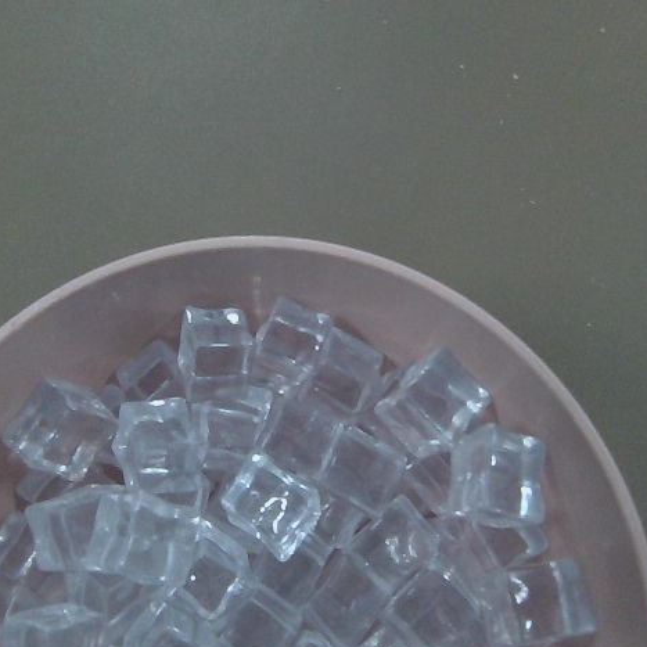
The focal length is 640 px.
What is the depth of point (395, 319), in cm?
19.6
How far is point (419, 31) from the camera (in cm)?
30.8
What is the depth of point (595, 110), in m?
0.295
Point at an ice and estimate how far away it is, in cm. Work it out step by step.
Position in the image: (63, 426)
Edges: (33, 467), (90, 392)
Apparent span = √((90 − 33)² + (467 − 392)²) = 94 px
Real span ≈ 2.8 cm
Distance from the camera = focal length × real span ÷ apparent span = 640 × 2.8 ÷ 94 = 19.1 cm
